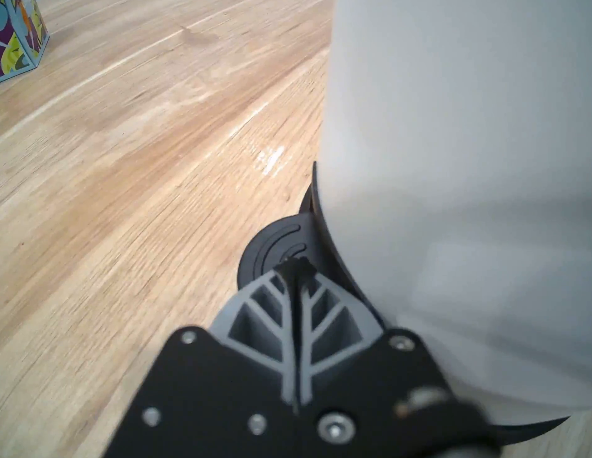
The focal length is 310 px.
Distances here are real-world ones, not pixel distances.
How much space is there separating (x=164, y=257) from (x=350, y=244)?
10.1cm

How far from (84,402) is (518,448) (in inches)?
6.94

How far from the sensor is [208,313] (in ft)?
0.444

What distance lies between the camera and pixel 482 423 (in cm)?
5.2

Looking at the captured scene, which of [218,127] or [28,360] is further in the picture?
[218,127]

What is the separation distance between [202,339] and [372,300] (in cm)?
4.8

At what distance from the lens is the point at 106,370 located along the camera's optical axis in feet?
0.392

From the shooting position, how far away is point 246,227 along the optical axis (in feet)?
0.529

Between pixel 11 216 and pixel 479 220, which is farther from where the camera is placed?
pixel 11 216

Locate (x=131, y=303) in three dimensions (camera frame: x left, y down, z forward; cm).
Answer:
(7.5, 3.5, 13.6)

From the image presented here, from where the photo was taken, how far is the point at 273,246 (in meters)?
0.127

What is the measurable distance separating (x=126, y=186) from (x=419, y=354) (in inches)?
6.96

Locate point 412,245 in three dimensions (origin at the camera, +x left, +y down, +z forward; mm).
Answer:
(-28, 4, 72)

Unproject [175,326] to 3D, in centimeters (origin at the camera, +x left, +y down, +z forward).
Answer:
(5.3, 4.3, 13.2)

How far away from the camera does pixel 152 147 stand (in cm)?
19.5

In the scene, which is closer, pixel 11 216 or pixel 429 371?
pixel 429 371

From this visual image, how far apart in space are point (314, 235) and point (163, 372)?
0.244 feet

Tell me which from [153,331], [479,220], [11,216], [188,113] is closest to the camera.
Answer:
[479,220]

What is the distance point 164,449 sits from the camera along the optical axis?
49mm

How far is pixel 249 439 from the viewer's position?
0.170 feet

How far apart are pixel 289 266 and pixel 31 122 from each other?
0.261 metres

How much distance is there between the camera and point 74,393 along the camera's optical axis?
11.3 centimetres

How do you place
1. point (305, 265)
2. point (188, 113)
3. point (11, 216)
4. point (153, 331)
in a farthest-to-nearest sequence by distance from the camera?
point (188, 113), point (11, 216), point (153, 331), point (305, 265)
